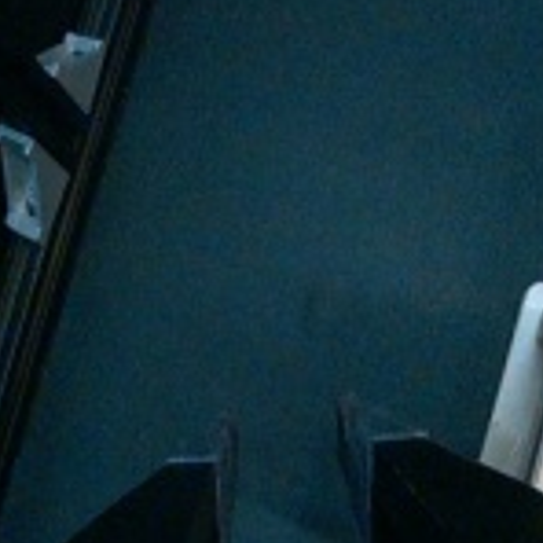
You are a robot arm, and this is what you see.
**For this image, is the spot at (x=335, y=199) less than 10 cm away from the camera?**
no

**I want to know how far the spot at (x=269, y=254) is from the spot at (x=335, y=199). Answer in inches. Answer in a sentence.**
Taking depth into account, the spot at (x=269, y=254) and the spot at (x=335, y=199) are 1.4 in apart.

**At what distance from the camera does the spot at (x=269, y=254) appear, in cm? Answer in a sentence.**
The spot at (x=269, y=254) sits 25.8 cm from the camera.

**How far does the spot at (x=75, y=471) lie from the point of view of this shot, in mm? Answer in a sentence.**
The distance between the lens and the spot at (x=75, y=471) is 256 mm.

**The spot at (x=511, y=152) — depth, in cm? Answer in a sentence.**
The spot at (x=511, y=152) is at a depth of 24.5 cm.

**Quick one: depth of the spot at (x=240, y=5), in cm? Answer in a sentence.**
The range from the camera to the spot at (x=240, y=5) is 28.6 cm.

